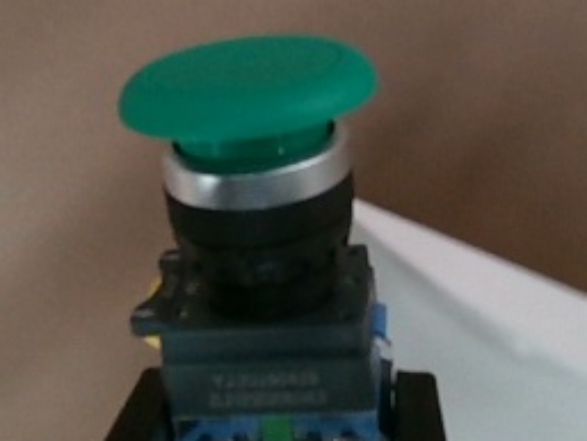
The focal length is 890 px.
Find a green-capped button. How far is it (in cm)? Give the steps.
Pixel: (245, 106)
Endpoints: (122, 115), (372, 93)
Size in the image = sqrt((372 - 122)**2 + (115 - 93)**2) = 251 px
True size ~ 3.7 cm
Distance = focal length * true size / size in the image = 890 * 3.7 / 251 = 13.1 cm
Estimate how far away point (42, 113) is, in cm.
37.6
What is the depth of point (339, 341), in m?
0.134
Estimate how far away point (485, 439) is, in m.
0.317
